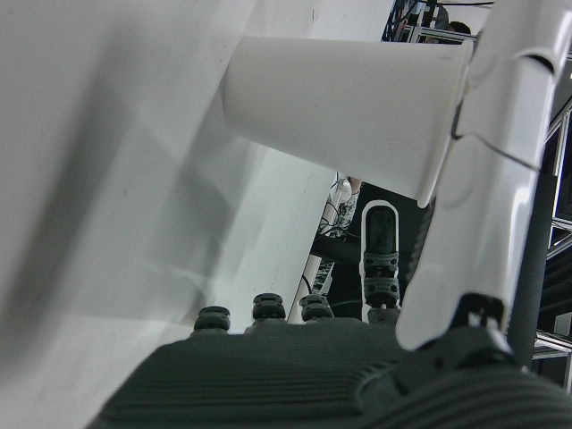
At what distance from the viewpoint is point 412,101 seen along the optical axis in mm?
163

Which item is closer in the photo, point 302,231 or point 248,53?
point 248,53

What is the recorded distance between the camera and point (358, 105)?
173 millimetres

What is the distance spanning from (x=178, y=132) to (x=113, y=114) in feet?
0.134

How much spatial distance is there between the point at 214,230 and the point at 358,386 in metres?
0.170

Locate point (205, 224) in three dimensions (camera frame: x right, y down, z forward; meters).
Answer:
(-0.045, 0.004, 0.225)

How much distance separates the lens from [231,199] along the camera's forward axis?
9.88 inches

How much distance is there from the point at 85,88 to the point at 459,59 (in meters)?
0.133

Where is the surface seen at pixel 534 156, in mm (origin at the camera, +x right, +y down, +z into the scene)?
(49, -12, 81)

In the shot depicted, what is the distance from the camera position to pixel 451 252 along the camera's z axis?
8.0 centimetres

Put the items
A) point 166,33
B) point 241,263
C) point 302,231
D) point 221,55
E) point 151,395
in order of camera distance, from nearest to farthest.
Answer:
point 151,395, point 166,33, point 221,55, point 241,263, point 302,231

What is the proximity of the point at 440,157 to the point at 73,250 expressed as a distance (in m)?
0.140

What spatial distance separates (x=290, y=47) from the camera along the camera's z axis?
19.3 centimetres

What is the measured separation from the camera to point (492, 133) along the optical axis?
81 mm

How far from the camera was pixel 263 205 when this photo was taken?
1.015ft

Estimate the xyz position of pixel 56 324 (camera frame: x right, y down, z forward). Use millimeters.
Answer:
(-77, 36, 137)

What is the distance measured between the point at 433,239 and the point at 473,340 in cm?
2.1

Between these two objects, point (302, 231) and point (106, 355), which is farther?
point (302, 231)

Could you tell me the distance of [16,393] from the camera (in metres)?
0.128

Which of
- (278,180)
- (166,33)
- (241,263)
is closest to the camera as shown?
(166,33)

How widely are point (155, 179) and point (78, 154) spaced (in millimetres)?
43

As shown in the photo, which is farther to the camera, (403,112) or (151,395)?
(403,112)

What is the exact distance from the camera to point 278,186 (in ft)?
1.096
